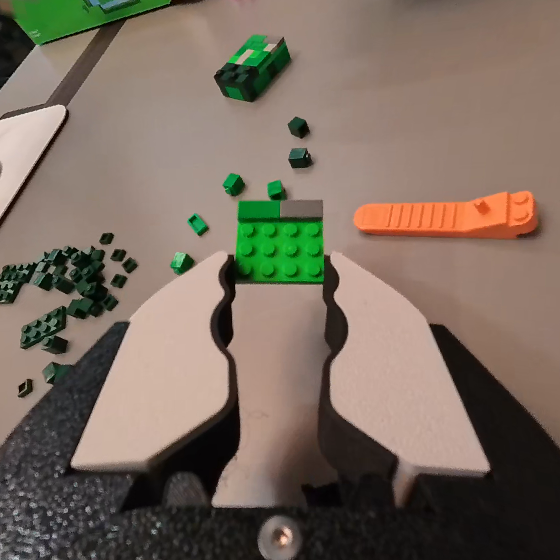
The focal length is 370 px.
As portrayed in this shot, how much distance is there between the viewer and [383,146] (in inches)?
8.03

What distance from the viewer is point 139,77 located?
0.360 metres

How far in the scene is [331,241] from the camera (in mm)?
186

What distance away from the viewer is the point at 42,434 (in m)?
0.066

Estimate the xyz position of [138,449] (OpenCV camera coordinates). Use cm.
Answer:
(-2.5, 2.9, 6.4)

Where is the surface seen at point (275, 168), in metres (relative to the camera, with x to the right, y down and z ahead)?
(-0.003, -0.069, 0.227)

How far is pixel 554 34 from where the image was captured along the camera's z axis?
0.646ft

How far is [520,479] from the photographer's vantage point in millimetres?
61

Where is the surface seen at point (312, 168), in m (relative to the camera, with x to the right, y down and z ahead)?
(0.019, -0.066, 0.215)

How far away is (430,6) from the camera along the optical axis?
24.6 cm

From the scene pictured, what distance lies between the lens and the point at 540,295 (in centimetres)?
14.0

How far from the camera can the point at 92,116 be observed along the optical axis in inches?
14.05

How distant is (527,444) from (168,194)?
0.791ft
